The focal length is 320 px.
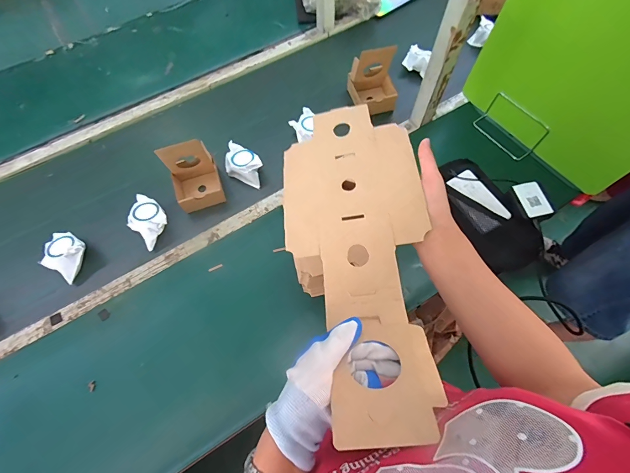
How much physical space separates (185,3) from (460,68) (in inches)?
36.81

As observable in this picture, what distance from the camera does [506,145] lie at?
30.41 inches

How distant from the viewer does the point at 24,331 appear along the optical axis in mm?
631

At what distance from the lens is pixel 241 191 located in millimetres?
765

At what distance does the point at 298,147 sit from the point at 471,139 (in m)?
0.540

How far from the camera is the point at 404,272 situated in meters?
0.640

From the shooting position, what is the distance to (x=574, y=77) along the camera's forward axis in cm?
61.5

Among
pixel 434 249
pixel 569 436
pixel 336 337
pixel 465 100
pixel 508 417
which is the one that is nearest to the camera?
pixel 569 436

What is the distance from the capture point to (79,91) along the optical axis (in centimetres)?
90.8

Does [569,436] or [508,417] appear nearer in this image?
[569,436]

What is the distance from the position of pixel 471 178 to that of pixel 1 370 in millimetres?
1013

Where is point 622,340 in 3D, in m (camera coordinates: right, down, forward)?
(1.273, 0.431, 1.318)

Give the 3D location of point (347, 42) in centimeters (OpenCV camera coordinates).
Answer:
(10.7, -64.6, 105.9)

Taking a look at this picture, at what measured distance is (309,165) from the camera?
47.8cm

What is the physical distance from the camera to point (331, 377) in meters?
0.306

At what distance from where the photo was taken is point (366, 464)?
27.0 centimetres

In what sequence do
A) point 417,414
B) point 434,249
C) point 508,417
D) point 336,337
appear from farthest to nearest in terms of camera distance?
point 434,249 → point 336,337 → point 417,414 → point 508,417

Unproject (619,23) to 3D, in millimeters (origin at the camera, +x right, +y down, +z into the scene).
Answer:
(466, -327, 486)

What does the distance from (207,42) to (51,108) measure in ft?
1.609

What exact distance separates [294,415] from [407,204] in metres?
0.278

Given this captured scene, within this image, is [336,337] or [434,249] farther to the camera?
[434,249]

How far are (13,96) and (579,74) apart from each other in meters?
1.387
